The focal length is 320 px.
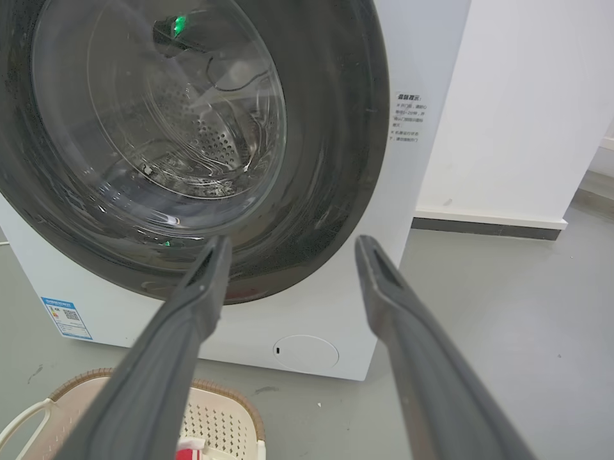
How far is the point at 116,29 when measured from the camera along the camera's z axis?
1.075 feet

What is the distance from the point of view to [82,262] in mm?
428

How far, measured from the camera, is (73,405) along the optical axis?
16.57 inches

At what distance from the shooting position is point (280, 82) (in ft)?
0.980

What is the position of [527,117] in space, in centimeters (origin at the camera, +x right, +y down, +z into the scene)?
(58.2, -29.9, 85.7)

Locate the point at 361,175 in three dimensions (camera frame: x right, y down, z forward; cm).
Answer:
(5.2, -5.3, 30.8)

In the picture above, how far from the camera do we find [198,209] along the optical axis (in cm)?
42.1

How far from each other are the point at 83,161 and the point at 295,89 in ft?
1.013

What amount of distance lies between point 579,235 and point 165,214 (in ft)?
4.164

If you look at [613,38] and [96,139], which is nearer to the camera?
[96,139]

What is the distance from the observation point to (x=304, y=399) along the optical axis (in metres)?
0.576

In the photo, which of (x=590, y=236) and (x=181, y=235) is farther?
(x=590, y=236)

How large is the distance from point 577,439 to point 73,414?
80.0cm

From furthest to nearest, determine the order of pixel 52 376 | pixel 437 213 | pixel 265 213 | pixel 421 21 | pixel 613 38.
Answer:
pixel 437 213 → pixel 613 38 → pixel 52 376 → pixel 265 213 → pixel 421 21

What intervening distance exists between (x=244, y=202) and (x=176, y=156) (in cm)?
11.7

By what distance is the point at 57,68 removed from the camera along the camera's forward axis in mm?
341

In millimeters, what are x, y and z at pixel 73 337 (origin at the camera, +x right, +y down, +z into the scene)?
(-477, 219, 612)

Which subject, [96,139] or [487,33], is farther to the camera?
[487,33]

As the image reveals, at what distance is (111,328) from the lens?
57.7 cm

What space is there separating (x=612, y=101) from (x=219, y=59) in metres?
1.000

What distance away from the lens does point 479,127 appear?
0.884 meters

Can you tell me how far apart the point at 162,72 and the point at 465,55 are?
743mm

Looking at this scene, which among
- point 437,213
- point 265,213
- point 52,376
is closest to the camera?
point 265,213
